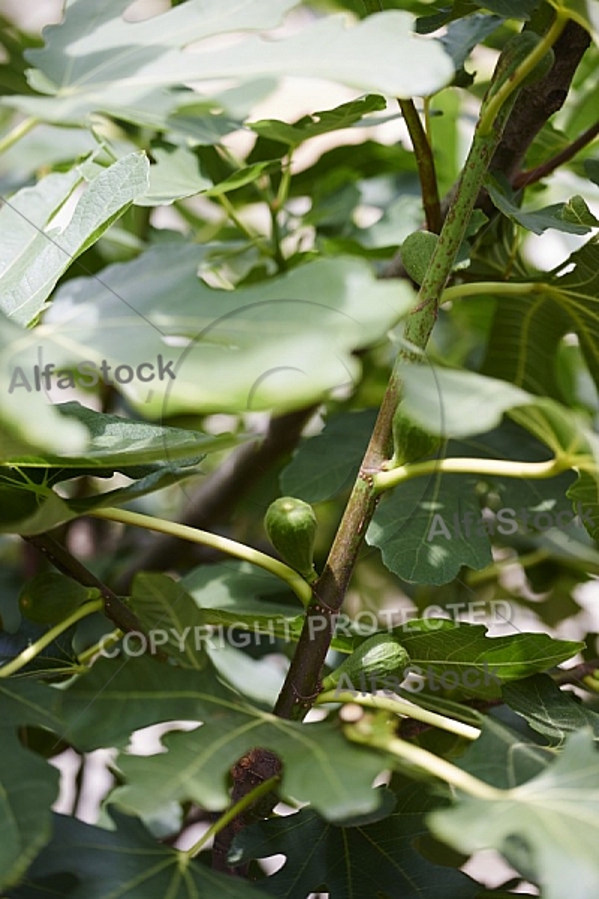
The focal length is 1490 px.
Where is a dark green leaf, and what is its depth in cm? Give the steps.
Location: (125, 865)
Endpoints: (41, 856), (259, 892)
Apparent size = sqrt((259 - 41)^2 + (892 - 856)^2) = 221 px
Actual size: about 7.6 cm
Depth = focal length * actual size / apparent size = 1490 * 7.6 / 221 = 51.2 cm
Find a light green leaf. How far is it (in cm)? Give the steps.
Location: (222, 331)
Endpoints: (15, 349), (411, 304)
Apparent size = sqrt((411 - 15)^2 + (349 - 304)^2) = 399 px
Actual size: about 12.2 cm
Depth = focal length * actual size / apparent size = 1490 * 12.2 / 399 = 45.6 cm
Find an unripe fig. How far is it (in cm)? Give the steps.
Location: (370, 663)
Endpoints: (322, 682), (403, 648)
Apparent size = sqrt((403 - 322)^2 + (682 - 648)^2) = 88 px
Actual size: about 3.2 cm
Depth = focal length * actual size / apparent size = 1490 * 3.2 / 88 = 54.2 cm
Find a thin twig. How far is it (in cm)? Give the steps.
Location: (86, 580)
Endpoints: (35, 534), (143, 633)
Apparent size = sqrt((143 - 35)^2 + (633 - 534)^2) = 147 px
Actual size: about 5.6 cm
Depth = focal length * actual size / apparent size = 1490 * 5.6 / 147 = 56.8 cm
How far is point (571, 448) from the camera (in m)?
0.49
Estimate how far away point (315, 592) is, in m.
0.55
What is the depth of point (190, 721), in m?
0.51
